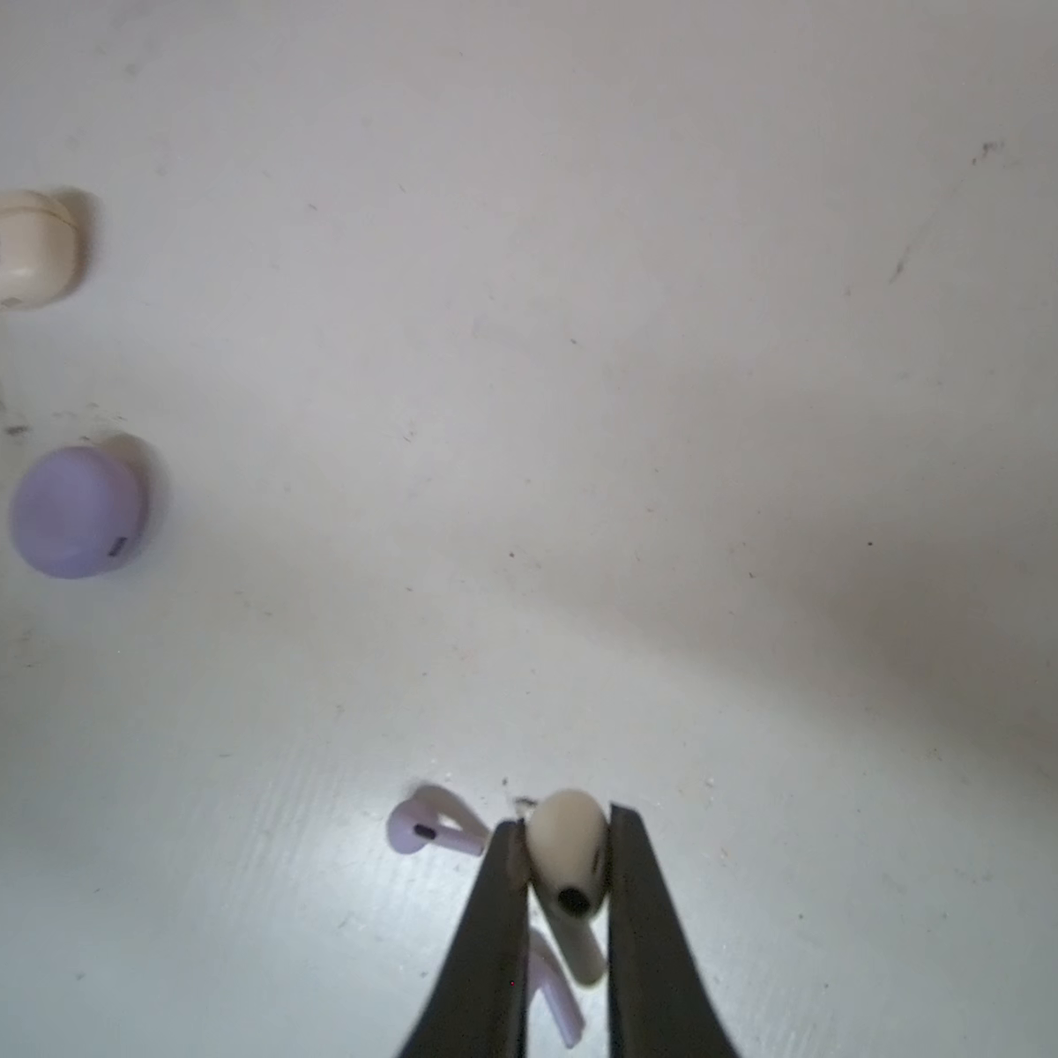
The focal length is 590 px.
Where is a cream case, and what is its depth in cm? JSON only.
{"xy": [13, 249], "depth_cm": 25.9}
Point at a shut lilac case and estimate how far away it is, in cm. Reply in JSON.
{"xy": [77, 508], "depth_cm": 23.9}
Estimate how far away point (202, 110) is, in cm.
28.3
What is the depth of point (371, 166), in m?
0.259
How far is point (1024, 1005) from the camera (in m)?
0.169
